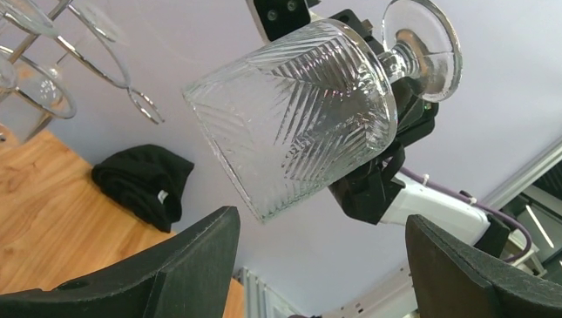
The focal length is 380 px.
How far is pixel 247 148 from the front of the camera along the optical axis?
13.8cm

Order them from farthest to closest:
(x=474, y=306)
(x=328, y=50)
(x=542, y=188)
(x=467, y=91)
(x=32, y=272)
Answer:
(x=542, y=188)
(x=467, y=91)
(x=32, y=272)
(x=328, y=50)
(x=474, y=306)

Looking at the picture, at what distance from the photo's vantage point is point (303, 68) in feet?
0.465

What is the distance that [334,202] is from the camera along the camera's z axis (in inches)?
33.34

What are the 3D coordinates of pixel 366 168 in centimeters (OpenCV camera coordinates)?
(8.6, 1.0, 37.0)

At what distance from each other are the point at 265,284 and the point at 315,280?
124 millimetres

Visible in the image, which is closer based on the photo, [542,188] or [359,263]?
[359,263]

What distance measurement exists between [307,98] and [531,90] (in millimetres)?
860

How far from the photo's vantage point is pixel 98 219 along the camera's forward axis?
1.966 feet

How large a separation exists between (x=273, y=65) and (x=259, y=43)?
605mm

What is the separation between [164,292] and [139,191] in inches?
24.32

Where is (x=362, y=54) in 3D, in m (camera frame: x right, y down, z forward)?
(0.032, -0.041, 0.147)

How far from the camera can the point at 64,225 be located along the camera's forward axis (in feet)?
1.759

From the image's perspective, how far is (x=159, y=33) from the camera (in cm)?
69.9

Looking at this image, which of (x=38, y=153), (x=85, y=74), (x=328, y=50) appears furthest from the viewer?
(x=85, y=74)

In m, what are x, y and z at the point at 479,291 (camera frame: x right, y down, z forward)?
(0.041, 0.027, 0.072)

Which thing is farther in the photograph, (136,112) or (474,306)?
(136,112)

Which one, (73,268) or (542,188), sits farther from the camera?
(542,188)

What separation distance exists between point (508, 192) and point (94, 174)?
0.872 meters

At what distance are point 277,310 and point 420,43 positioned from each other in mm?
787

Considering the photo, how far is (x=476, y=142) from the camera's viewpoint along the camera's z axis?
81.7 centimetres

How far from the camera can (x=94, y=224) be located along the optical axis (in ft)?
1.914

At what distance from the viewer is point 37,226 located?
1.640ft
